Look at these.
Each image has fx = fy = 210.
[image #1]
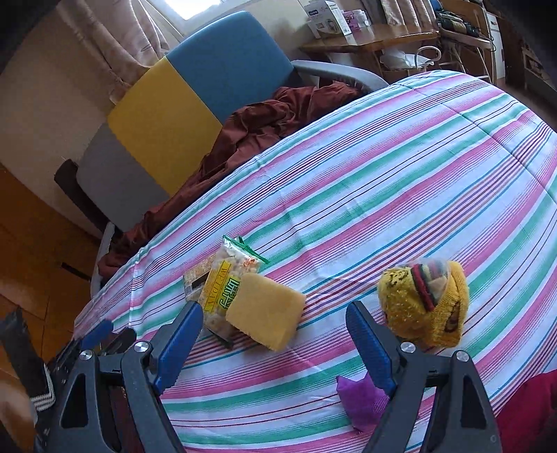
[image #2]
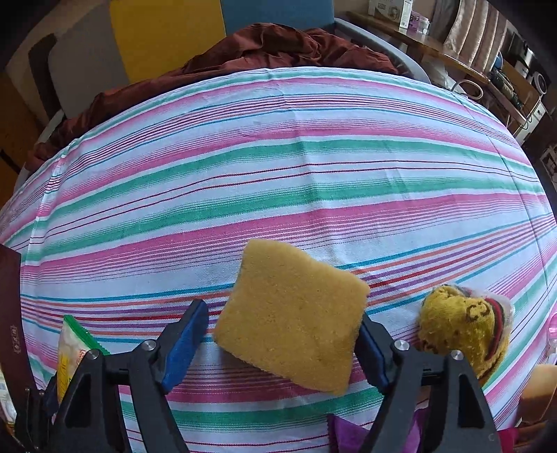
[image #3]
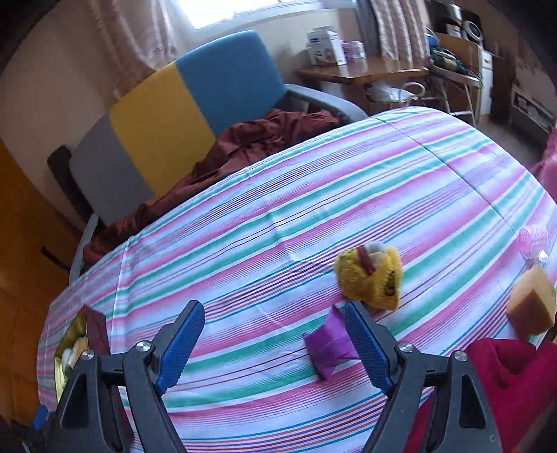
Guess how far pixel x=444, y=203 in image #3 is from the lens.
9.2 inches.
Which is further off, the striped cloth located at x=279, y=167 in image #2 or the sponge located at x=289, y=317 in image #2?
The striped cloth.
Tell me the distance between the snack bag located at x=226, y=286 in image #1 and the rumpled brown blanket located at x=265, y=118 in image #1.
17.3 inches.
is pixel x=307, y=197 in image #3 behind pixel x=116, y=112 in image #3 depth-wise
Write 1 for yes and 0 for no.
0
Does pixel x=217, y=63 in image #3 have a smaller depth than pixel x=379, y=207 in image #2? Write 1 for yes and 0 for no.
0
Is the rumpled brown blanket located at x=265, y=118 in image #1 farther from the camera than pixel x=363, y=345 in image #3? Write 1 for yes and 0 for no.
1
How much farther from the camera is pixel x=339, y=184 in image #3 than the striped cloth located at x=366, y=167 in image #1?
3.2 inches.
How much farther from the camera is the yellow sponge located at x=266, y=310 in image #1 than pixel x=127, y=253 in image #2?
1.8 inches.
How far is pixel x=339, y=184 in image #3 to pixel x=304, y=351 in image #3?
9.7 inches.
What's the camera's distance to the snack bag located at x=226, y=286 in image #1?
8.3 inches.
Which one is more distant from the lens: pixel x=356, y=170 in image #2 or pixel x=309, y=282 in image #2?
Pixel x=356, y=170 in image #2.
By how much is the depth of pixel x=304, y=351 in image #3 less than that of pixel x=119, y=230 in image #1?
28.9 inches.
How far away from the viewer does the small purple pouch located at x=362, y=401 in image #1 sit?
4.1 inches.
